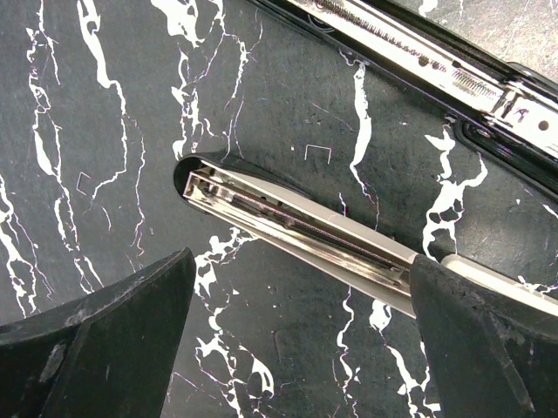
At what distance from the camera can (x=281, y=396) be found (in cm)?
23.7

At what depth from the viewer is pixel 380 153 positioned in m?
0.18

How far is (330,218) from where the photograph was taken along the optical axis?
0.19m

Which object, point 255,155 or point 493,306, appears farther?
point 255,155

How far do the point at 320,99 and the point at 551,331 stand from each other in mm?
141

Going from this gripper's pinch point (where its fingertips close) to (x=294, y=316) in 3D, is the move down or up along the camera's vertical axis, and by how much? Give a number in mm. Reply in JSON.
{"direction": "down", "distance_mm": 43}

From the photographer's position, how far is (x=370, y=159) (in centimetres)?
18.1

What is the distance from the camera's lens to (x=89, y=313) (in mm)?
87

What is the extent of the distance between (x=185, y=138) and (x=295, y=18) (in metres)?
0.09

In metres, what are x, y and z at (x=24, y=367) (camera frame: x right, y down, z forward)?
(-0.041, 0.026, 0.064)

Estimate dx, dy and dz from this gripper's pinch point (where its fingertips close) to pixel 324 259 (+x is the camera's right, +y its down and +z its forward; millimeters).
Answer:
(15, 6, 37)

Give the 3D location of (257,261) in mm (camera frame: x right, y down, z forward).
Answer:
(-12, 30, 216)

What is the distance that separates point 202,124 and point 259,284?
0.09 m

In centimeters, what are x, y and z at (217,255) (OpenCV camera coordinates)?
(-3.5, 2.7, 22.3)

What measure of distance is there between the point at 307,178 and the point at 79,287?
0.18m

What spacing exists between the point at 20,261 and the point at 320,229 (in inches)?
8.82

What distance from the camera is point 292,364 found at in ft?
0.75

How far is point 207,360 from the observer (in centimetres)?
24.8

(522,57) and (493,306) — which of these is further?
(522,57)

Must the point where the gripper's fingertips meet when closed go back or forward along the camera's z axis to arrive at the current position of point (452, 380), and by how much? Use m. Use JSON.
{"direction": "back", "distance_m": 0.048}

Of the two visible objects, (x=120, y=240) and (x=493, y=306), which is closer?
(x=493, y=306)

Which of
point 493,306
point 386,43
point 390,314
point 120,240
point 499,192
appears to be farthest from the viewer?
point 120,240

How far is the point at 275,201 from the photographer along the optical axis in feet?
0.62

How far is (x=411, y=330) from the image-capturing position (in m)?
0.20

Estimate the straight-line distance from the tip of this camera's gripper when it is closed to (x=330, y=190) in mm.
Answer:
54

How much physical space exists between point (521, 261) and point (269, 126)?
139 millimetres

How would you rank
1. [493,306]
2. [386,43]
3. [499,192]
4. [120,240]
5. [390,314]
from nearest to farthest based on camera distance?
[493,306]
[386,43]
[499,192]
[390,314]
[120,240]
